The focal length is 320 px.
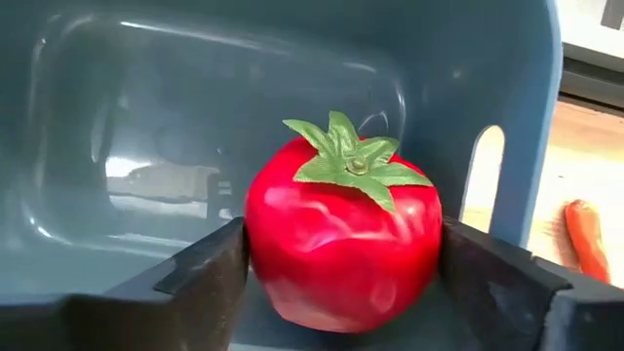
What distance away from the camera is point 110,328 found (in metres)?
0.042

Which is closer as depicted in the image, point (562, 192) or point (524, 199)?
point (524, 199)

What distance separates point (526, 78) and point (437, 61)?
1.59 inches

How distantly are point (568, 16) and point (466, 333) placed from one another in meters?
0.169

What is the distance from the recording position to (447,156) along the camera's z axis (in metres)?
0.125

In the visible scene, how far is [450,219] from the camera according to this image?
0.102m

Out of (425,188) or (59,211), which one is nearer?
(425,188)

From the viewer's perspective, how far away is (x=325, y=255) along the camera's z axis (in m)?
0.087

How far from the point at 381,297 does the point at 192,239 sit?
0.103 metres

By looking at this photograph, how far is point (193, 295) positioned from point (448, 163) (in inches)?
4.00

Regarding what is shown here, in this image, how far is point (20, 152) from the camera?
0.460 ft

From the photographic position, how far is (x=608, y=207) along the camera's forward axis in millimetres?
177

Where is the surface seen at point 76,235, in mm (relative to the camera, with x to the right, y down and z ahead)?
(-116, 28, 150)

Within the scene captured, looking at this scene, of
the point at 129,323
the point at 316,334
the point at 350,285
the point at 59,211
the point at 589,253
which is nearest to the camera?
the point at 129,323

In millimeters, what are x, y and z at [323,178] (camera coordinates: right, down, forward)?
(2, 1, 91)

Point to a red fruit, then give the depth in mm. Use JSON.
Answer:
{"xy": [340, 234], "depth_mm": 87}

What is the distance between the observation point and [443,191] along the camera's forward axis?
0.125m

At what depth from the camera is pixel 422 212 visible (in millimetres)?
92
